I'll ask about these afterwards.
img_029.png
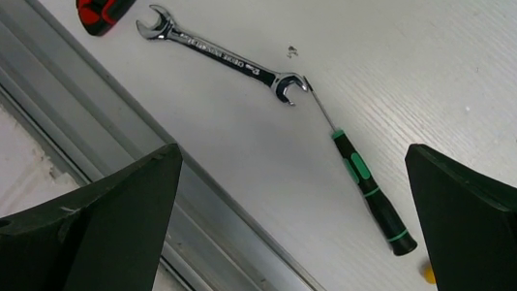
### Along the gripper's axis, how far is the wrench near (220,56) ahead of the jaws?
roughly 14.1 centimeters

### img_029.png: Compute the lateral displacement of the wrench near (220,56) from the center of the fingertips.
5.7 centimeters to the left

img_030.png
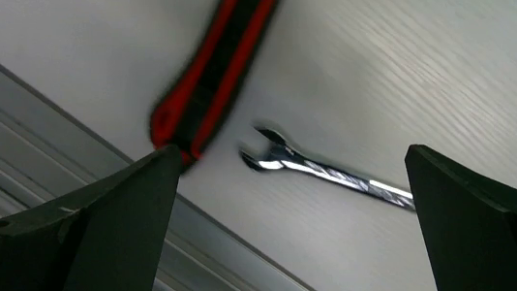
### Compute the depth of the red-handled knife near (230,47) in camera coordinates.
roughly 20.1 centimeters

